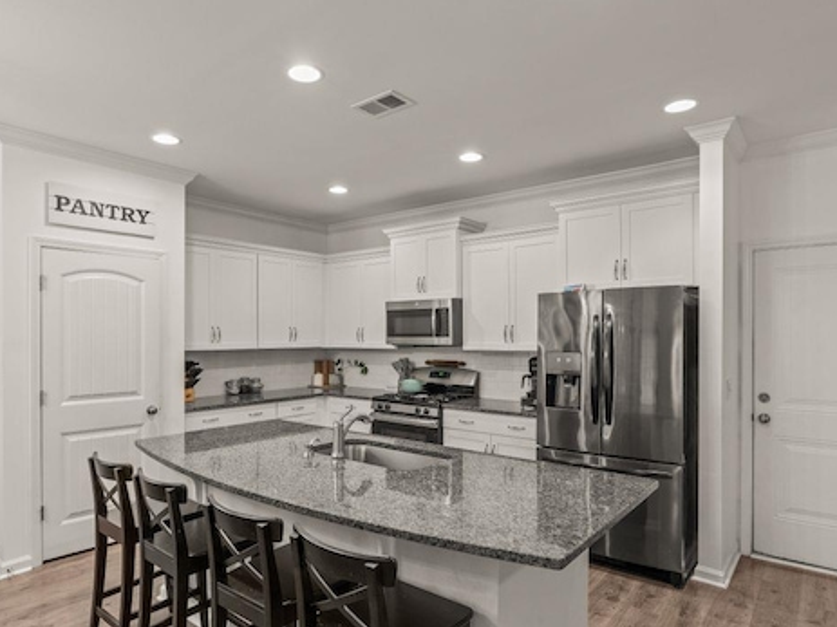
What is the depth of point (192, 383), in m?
4.758
